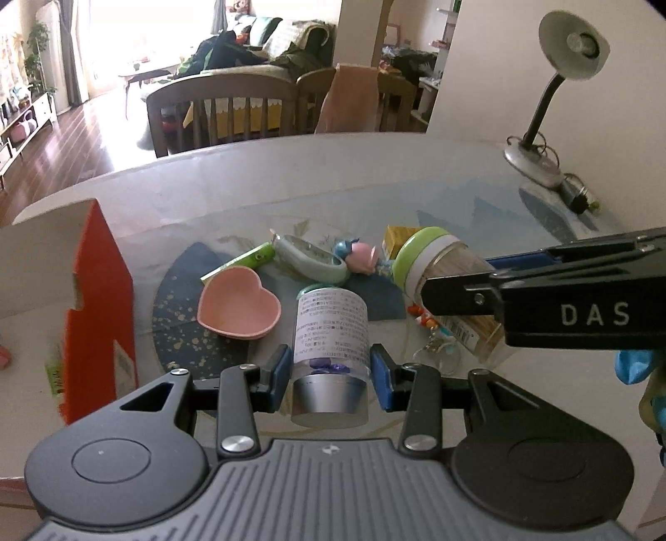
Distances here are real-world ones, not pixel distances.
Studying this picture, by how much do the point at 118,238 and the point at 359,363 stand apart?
34.1 centimetres

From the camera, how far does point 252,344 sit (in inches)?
10.24

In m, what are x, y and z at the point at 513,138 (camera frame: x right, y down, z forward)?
(0.502, -0.378, 0.676)

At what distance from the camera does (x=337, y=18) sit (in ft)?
4.968

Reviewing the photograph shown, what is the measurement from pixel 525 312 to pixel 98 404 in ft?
0.727

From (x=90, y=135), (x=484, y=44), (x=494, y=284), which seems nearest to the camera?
(x=494, y=284)

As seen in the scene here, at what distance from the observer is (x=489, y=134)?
959 mm

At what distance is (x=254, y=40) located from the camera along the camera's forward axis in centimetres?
233.4

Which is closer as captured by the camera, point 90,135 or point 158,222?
point 158,222

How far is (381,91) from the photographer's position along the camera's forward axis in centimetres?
96.5

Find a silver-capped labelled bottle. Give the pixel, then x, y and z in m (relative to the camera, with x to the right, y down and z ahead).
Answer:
[331, 332], at (0.001, 0.026, 0.145)

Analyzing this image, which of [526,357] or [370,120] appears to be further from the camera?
[370,120]

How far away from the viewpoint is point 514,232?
1.406 ft

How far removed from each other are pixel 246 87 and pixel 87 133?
278.3 cm

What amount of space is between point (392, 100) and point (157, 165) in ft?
3.160

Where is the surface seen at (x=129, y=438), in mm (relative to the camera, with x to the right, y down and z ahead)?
(-44, 35, 52)

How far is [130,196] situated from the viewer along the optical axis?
1.232ft

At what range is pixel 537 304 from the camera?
7.7 cm
